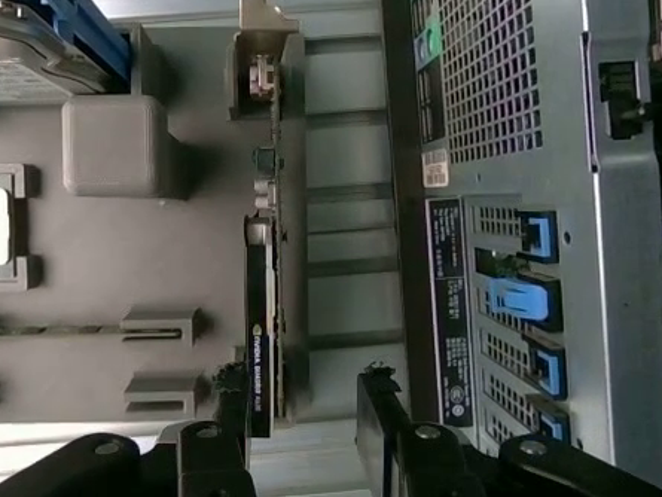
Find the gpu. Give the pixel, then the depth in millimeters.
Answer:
(265, 286), 234 millimeters

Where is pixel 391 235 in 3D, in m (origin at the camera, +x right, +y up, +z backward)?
(0.032, 0.007, -0.321)

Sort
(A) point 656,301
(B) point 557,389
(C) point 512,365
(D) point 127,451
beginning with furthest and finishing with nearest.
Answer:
(C) point 512,365 → (B) point 557,389 → (A) point 656,301 → (D) point 127,451

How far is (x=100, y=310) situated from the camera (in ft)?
0.990

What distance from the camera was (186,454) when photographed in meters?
0.097

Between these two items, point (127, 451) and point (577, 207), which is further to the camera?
point (577, 207)

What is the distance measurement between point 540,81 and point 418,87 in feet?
0.410

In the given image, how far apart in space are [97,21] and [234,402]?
0.155 meters

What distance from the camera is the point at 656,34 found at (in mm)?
307

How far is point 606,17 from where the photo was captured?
0.151 m

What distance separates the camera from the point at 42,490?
84mm

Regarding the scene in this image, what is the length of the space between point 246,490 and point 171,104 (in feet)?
0.820

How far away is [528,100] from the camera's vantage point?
0.188 meters

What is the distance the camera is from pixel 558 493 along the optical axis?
9.8 centimetres

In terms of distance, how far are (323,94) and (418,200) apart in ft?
0.248

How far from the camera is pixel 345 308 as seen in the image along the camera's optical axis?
0.322m

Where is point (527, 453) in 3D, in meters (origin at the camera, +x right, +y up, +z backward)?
(0.033, -0.035, -0.106)

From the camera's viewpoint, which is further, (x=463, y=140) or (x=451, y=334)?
(x=451, y=334)
